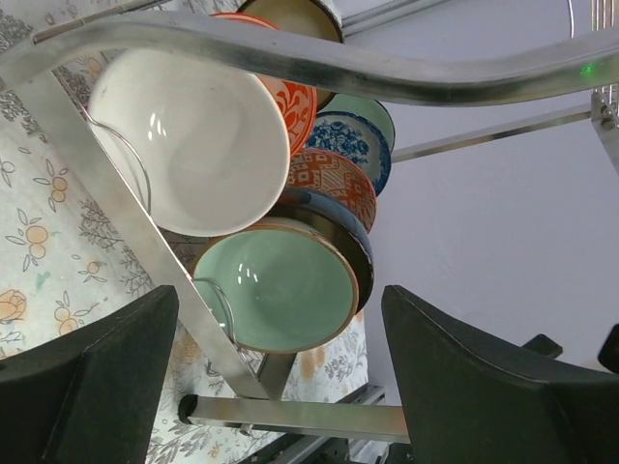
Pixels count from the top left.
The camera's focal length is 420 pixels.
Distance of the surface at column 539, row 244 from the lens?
Approx. 70.2 centimeters
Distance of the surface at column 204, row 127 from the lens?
Approx. 25.2 centimeters
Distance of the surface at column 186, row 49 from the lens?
Approx. 13.5 centimeters
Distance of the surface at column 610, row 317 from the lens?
Approx. 65.2 centimeters
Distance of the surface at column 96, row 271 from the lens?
Approx. 27.3 centimeters
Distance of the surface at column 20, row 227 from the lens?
Approx. 23.2 centimeters
